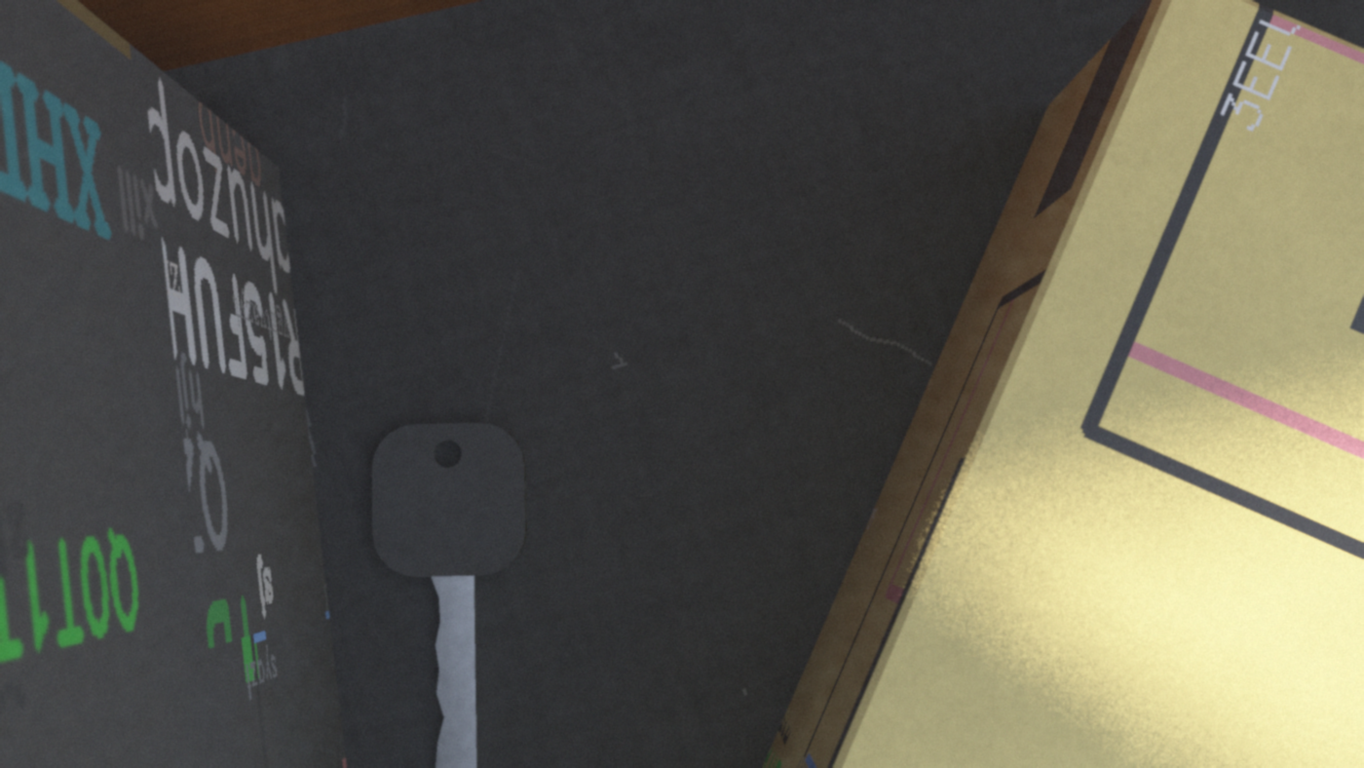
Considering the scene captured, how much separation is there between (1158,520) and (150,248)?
112mm

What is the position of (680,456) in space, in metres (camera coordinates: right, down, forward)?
(0.000, 0.011, 0.246)

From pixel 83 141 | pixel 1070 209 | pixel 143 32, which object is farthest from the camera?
pixel 143 32

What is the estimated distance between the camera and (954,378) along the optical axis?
0.219 metres

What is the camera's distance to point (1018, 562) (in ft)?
0.589

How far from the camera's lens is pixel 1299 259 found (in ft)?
0.596

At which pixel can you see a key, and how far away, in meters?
(451, 545), 0.242 meters

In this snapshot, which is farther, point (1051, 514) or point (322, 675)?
point (322, 675)

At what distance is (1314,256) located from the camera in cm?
18.2

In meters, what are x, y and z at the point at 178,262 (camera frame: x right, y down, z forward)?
(-0.057, -0.014, 0.189)

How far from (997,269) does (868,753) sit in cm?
7.5

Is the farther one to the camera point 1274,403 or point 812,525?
point 812,525

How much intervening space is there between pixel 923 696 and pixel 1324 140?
0.074 metres

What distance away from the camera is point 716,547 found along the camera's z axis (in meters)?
0.245

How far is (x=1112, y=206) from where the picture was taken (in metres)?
0.182

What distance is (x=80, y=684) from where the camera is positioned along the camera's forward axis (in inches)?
5.63

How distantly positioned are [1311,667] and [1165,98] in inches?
2.48

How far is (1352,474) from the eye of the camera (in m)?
0.180
